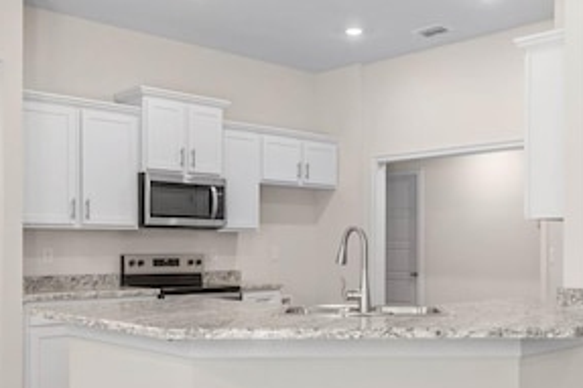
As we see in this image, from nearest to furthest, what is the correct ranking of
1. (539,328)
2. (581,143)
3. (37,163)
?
1. (539,328)
2. (581,143)
3. (37,163)

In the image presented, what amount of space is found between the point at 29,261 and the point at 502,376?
3.83 metres

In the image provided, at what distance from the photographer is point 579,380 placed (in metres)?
3.32

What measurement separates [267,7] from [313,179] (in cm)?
194

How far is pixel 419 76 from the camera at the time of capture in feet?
21.9

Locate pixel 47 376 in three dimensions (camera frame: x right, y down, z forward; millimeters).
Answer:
(-1601, 1214, 5045)

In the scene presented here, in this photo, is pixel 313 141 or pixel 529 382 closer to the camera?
pixel 529 382

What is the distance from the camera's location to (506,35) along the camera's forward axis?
237 inches

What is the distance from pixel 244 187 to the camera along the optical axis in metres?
6.61

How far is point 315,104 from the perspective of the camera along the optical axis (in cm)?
758

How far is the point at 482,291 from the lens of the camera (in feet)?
25.9

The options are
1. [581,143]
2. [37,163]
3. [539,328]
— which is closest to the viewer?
[539,328]

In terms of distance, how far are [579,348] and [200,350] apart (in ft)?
5.60

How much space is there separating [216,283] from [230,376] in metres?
3.72

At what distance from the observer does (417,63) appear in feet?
22.0

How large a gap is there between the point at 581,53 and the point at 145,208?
11.3 ft

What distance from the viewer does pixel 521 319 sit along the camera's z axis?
2.92 m

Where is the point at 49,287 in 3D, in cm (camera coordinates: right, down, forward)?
(-177, 70, 568)

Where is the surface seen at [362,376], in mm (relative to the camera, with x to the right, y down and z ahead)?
(289, 739, 2995)

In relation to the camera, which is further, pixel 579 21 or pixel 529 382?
pixel 579 21

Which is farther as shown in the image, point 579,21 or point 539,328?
point 579,21

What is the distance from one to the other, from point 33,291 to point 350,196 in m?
2.97

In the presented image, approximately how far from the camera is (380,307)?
3534mm
